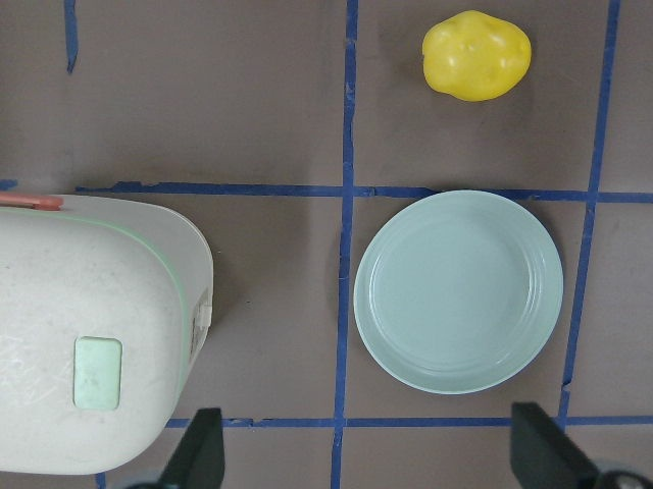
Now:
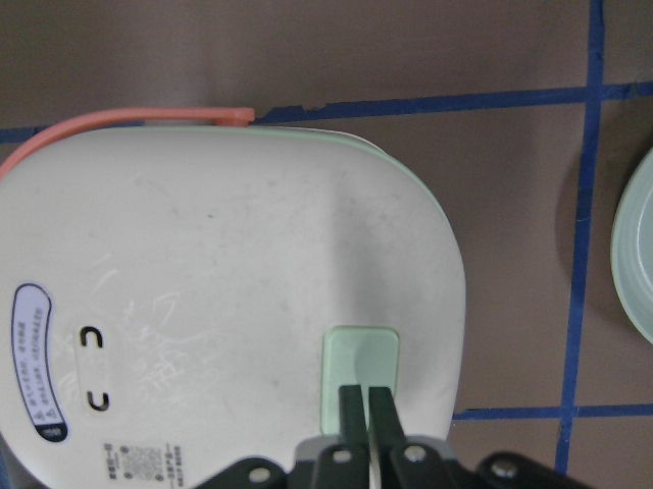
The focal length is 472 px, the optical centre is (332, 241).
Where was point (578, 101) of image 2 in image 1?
[337, 196]
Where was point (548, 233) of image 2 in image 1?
[319, 286]
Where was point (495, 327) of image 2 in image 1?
[283, 354]
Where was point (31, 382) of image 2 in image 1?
out of view
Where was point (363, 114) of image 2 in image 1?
[186, 192]
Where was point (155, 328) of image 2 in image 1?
out of view
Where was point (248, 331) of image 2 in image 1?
[27, 337]
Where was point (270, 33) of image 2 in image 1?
[119, 129]
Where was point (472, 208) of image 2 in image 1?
[265, 264]
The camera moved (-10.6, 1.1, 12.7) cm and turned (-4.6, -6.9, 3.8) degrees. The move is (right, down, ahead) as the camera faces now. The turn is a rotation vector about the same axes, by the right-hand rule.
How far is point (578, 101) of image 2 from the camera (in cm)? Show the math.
Same point in image 1: (337, 196)
Lens distortion: small
Corrected for the turn = (337, 196) rotated by (4.6, 6.9, -3.8) degrees = (390, 155)
Parallax in x = 390 - 578 = -188 px
Pixels from centre = 390 - 332 = 58 px
Depth = (focal length · move right - pixels from centre · move ahead) / parallax = (472 · (-10.6) - 58 · 12.7) / (-188) = (-5003.2 - 736.6) / (-188) = -5739.8 / (-188) = 30.5 cm
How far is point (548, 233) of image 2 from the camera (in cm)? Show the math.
Same point in image 1: (319, 286)
Lens distortion: small
Corrected for the turn = (319, 286) rotated by (4.6, 6.9, -3.8) degrees = (378, 247)
Parallax in x = 378 - 548 = -170 px
Pixels from centre = 378 - 332 = 46 px
Depth = (focal length · move right - pixels from centre · move ahead) / parallax = (472 · (-10.6) - 46 · 12.7) / (-170) = (-5003.2 - 584.2) / (-170) = -5587.4 / (-170) = 32.9 cm
